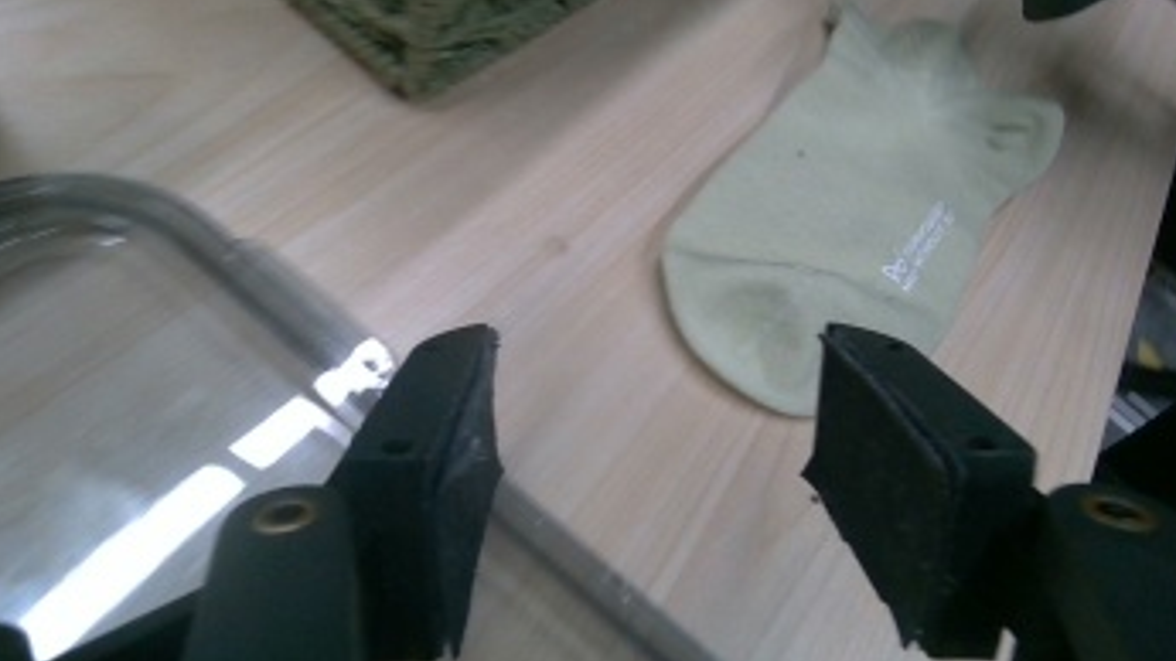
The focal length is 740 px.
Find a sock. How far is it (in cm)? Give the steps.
Position in the image: (867, 247)
Endpoints: (747, 137), (961, 295)
Size in the image = sqrt((961 - 747)**2 + (295 - 137)**2) = 266 px
True size ~ 8.0 cm
Distance = focal length * true size / size in the image = 740 * 8.0 / 266 = 22.3 cm
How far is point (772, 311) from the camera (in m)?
0.19
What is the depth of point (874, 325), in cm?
20.2
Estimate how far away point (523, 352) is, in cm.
16.3
